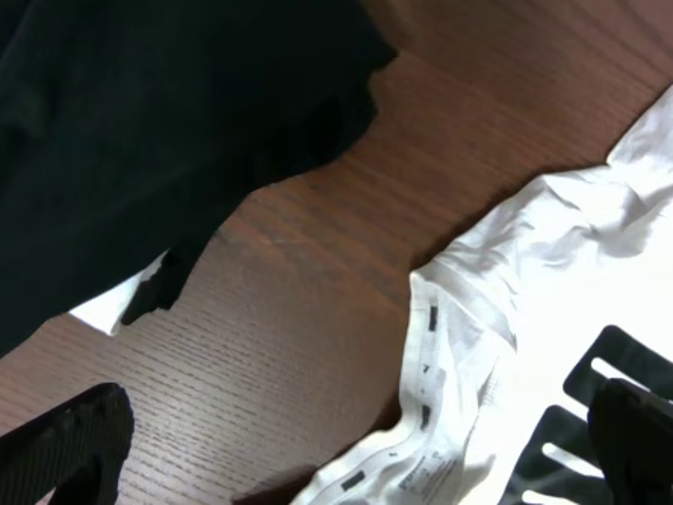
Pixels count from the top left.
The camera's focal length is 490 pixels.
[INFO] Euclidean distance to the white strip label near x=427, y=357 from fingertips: 19.0 cm.
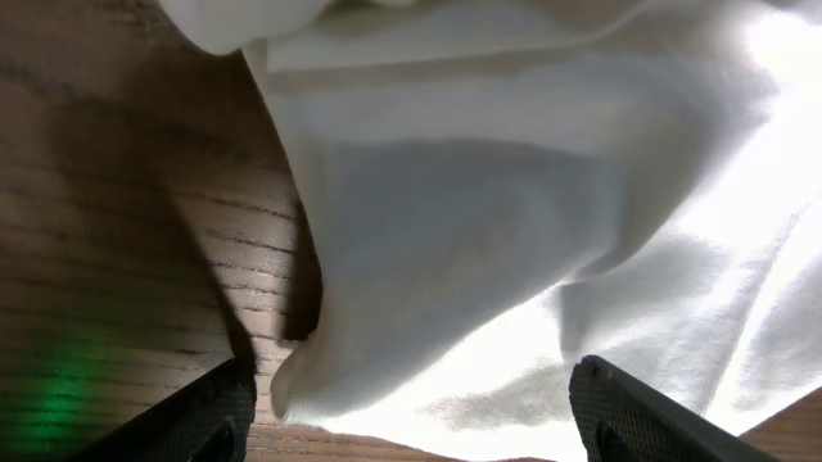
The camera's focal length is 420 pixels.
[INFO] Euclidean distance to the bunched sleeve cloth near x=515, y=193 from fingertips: 4.9 cm.
